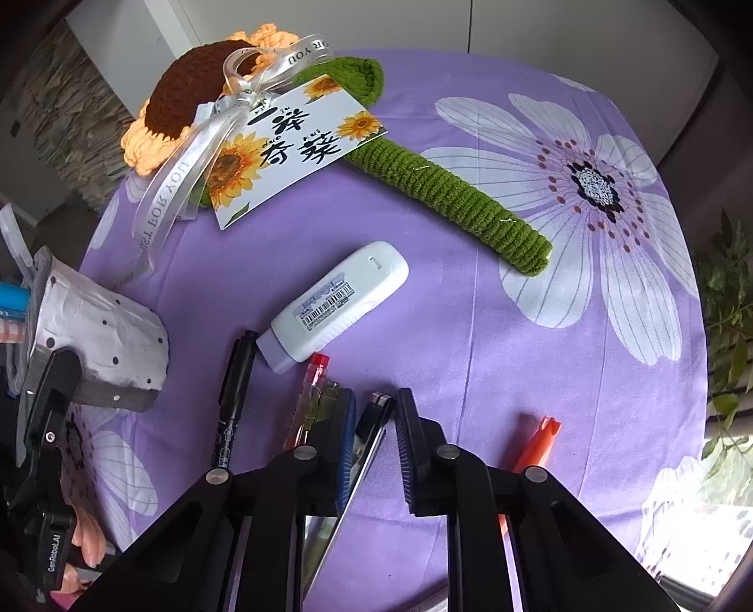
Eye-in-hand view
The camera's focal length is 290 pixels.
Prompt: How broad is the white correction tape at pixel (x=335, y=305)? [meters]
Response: about 0.025 m

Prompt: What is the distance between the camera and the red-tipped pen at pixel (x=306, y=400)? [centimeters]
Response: about 12.4 cm

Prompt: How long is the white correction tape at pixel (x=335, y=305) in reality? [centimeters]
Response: about 7.9 cm

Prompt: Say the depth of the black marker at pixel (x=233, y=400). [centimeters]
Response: about 12.6 cm

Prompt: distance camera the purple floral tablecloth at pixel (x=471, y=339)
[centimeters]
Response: about 13.0 cm

